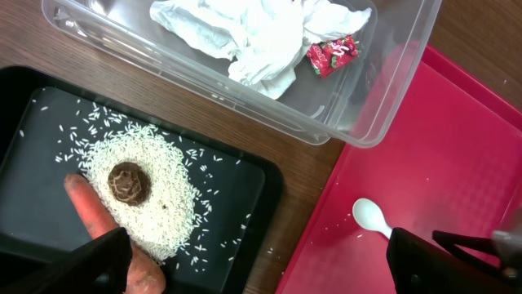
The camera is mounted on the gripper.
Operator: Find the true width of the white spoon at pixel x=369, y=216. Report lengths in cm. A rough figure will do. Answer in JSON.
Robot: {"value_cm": 3}
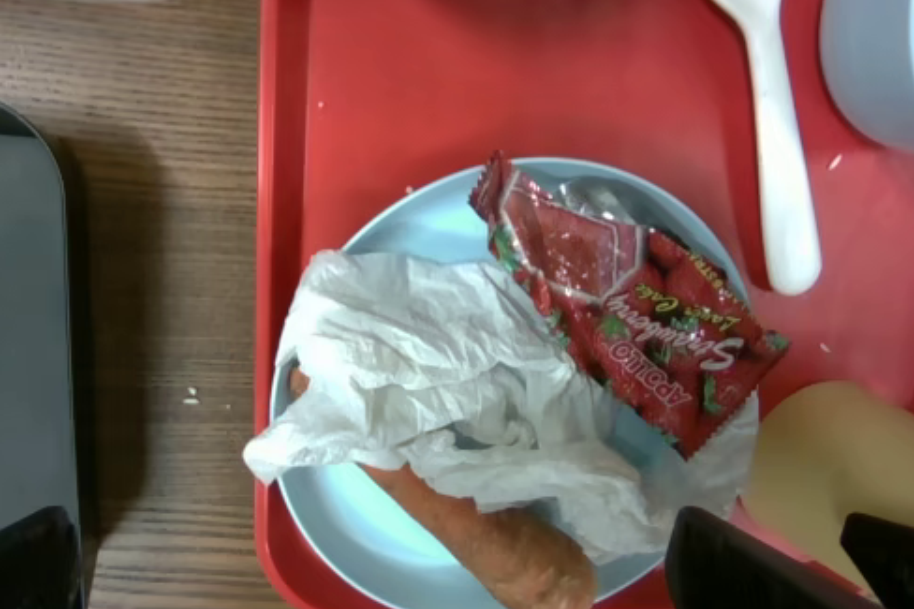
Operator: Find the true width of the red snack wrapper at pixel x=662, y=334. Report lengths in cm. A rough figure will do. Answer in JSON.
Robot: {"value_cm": 5}
